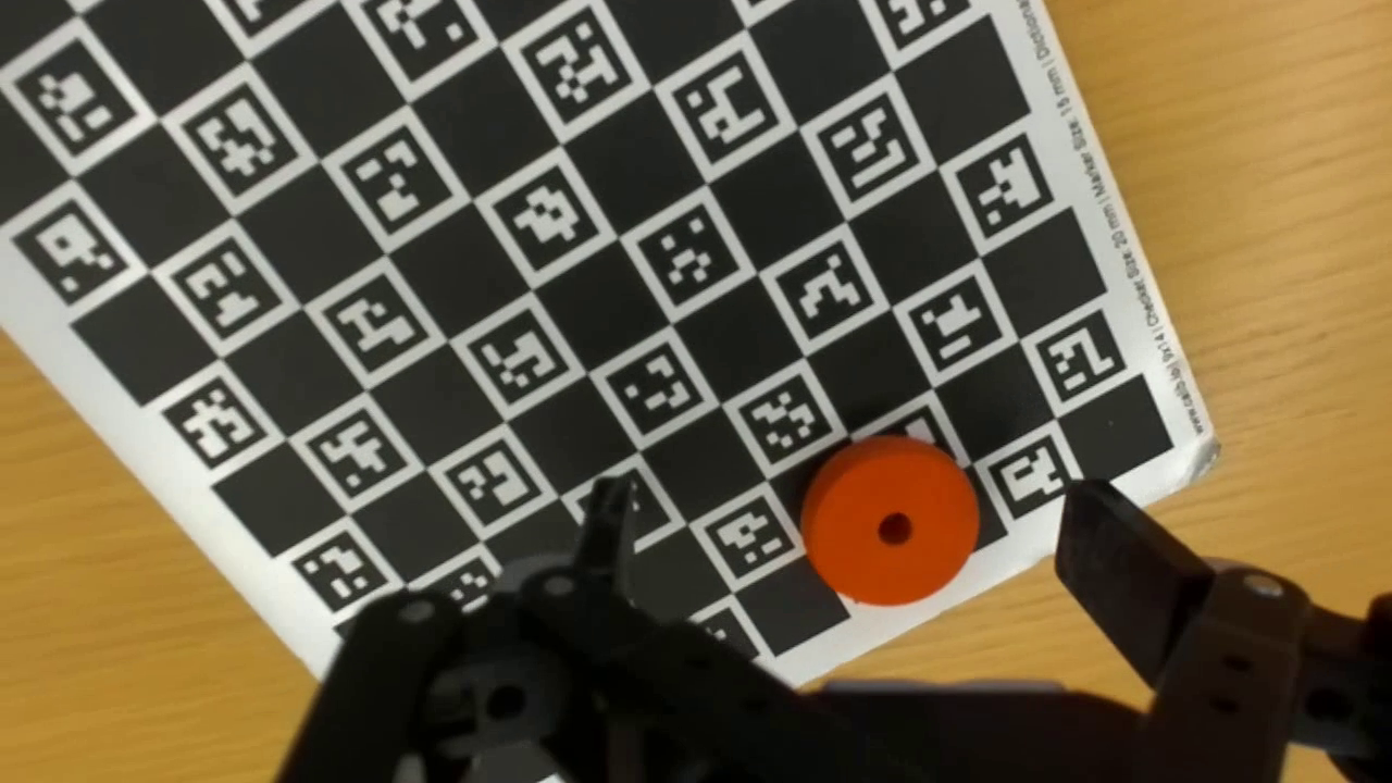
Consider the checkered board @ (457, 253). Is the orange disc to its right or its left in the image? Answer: right
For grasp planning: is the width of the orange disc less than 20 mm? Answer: no
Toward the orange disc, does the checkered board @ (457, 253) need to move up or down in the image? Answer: down
